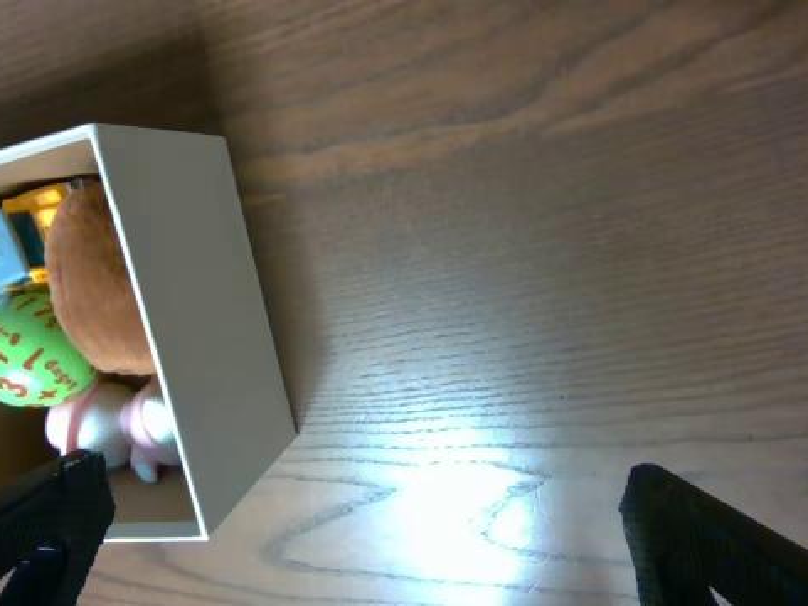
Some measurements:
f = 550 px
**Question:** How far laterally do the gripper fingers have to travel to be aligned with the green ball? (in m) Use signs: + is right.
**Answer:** -0.180

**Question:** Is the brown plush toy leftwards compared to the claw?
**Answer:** Yes.

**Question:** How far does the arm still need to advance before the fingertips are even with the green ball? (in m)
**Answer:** 0.180

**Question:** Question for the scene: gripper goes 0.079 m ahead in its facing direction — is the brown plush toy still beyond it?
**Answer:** Yes.

